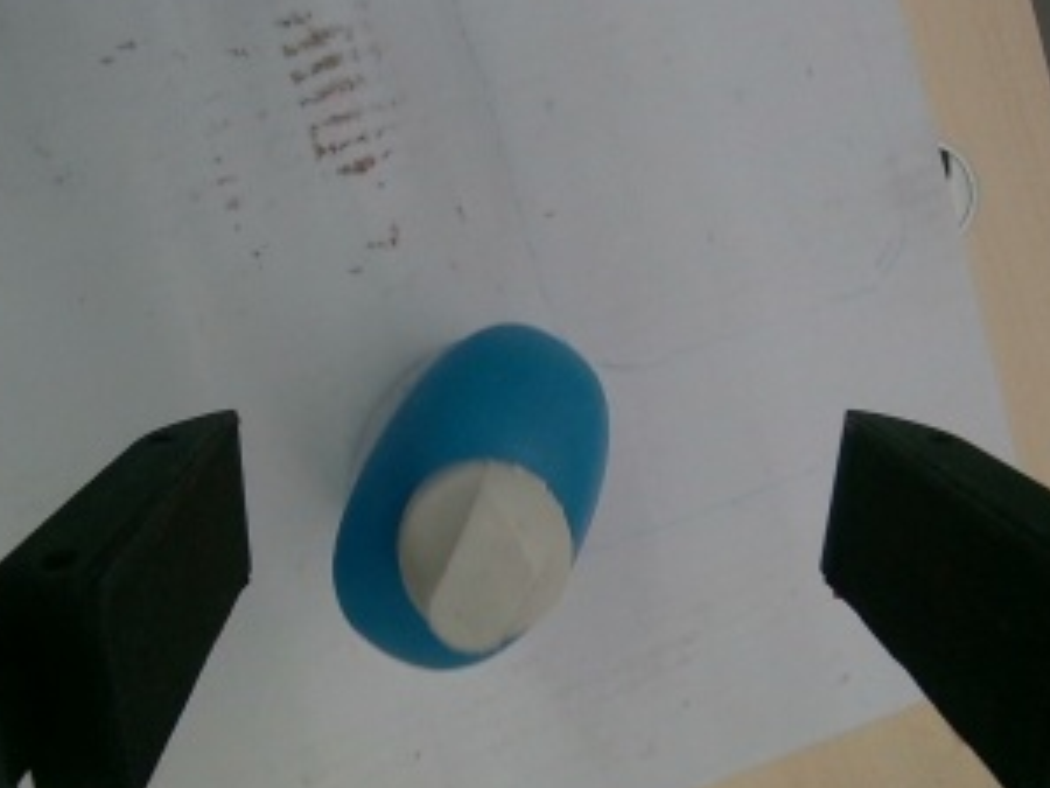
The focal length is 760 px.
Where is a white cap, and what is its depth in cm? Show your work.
Pixel: (484, 530)
Edges: (420, 612), (544, 488)
Size in pixels = √((544 − 420)² + (612 − 488)²) = 175 px
True size ≈ 3.2 cm
Depth = focal length × true size / size in pixels = 760 × 3.2 / 175 = 13.9 cm
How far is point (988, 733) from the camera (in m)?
0.075
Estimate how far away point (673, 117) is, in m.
0.341
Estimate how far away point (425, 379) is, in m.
0.173
